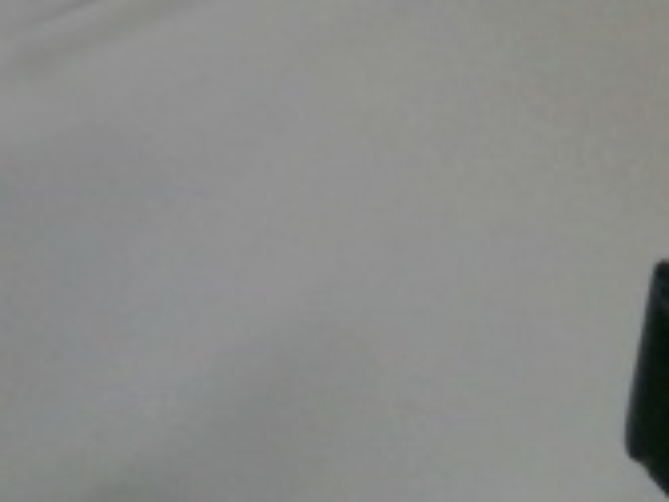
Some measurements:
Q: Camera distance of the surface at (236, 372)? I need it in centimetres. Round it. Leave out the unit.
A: 16
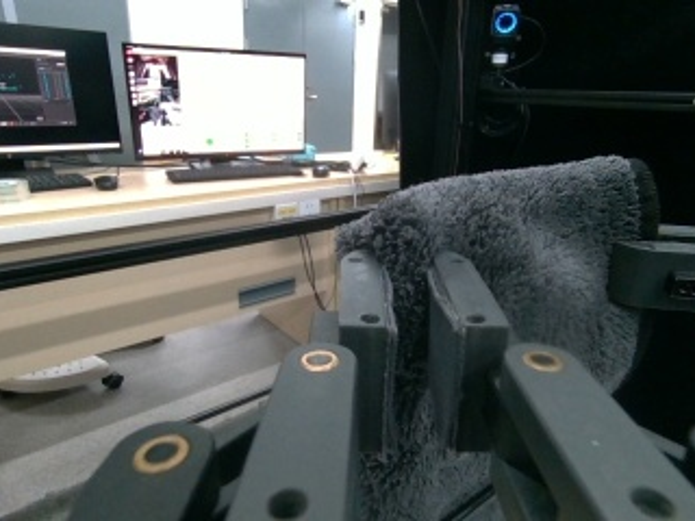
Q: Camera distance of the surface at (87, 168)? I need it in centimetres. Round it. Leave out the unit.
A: 149
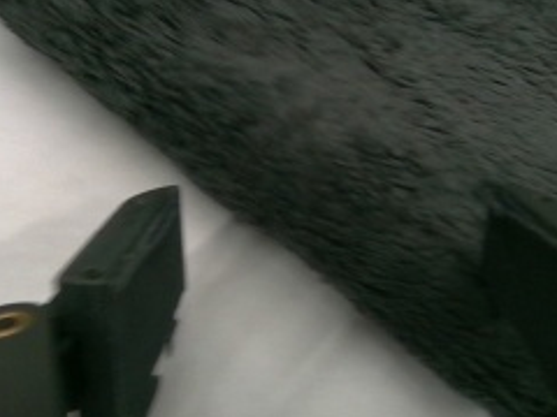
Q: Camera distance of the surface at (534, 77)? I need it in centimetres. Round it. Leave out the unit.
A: 16
